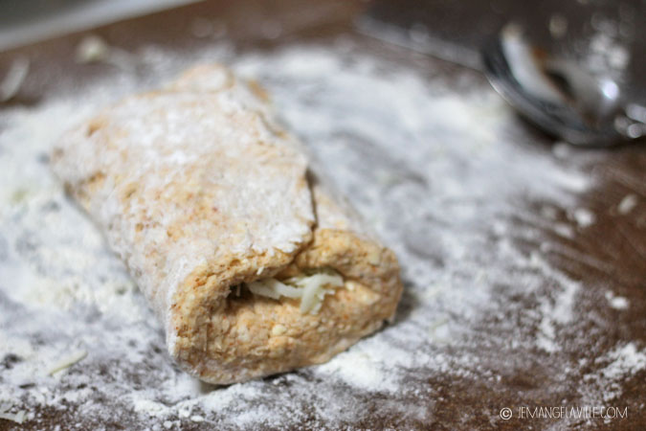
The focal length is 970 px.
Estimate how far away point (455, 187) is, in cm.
53.4
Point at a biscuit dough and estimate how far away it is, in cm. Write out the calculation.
Position in the image: (227, 226)
Edge pixels: (109, 108), (345, 347)
Size in pixels = sqrt((345 - 109)^2 + (347 - 108)^2) = 336 px
Actual size ≈ 14.5 cm
Depth = focal length * actual size / size in pixels = 970 * 14.5 / 336 = 41.9 cm
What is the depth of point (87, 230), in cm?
48.8
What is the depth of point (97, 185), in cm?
44.8
